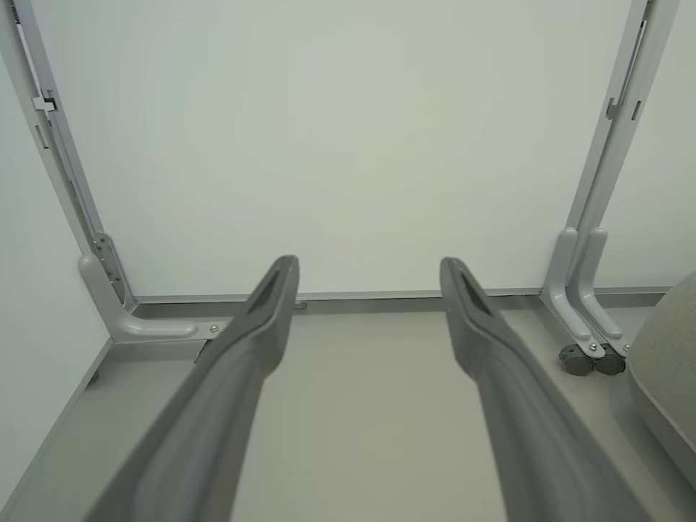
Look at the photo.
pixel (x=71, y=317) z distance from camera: 57.9 centimeters
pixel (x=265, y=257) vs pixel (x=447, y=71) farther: Pixel (x=265, y=257)
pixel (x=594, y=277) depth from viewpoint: 77.9 centimeters
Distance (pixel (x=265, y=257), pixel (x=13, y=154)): 42.0 centimeters
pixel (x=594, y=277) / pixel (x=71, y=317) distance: 102.5 centimeters
